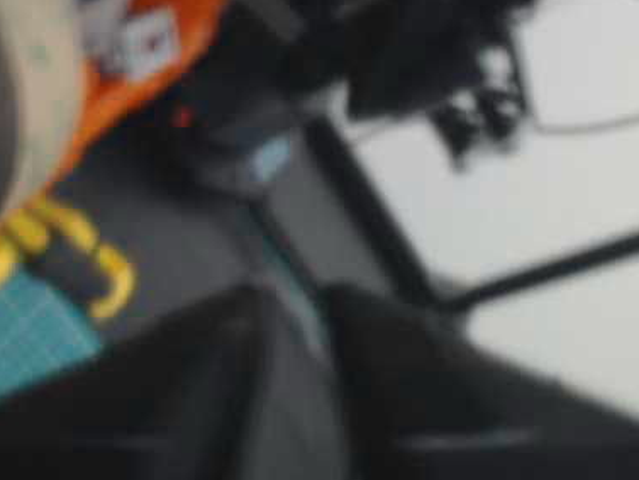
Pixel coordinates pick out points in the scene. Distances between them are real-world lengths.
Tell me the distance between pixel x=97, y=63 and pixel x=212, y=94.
about 0.415m
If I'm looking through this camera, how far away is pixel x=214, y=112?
about 0.801m
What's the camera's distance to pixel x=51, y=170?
about 0.278m
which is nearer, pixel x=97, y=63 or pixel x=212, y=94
pixel x=97, y=63
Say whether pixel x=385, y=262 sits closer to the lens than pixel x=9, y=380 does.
no
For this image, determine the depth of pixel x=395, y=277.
about 1.039m
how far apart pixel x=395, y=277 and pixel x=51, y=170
about 0.775m
